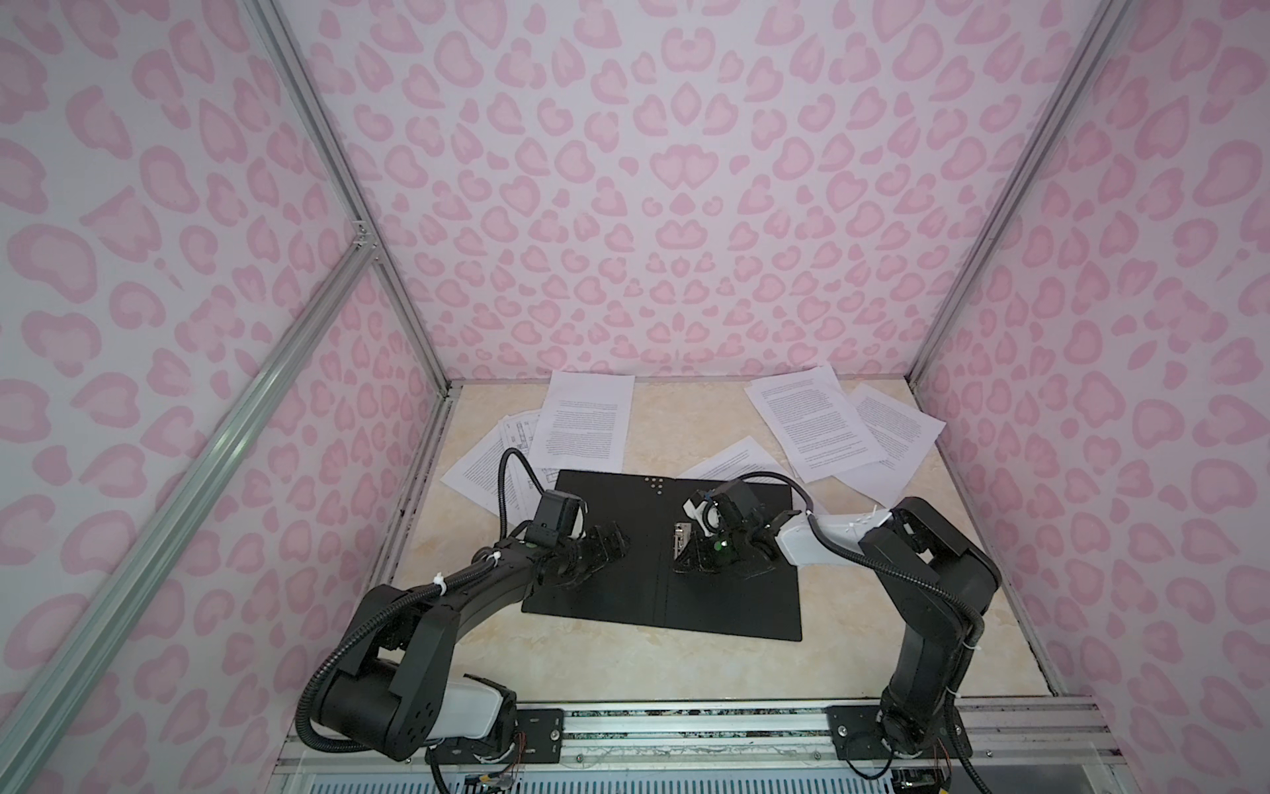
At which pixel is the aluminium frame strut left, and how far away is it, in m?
(351, 259), 0.891 m
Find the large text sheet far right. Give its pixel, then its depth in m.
(813, 419), 1.153 m
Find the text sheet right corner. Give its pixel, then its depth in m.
(908, 435), 1.118 m
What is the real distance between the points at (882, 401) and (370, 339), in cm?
114.2
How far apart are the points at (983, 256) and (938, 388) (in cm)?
32.8
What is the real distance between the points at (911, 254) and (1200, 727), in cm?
84.4
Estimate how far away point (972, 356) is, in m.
1.062
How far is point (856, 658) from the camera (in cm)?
82.6
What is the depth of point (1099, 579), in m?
0.772
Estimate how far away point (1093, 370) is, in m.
0.779
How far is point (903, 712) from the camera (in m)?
0.646
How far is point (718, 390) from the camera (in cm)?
121.9
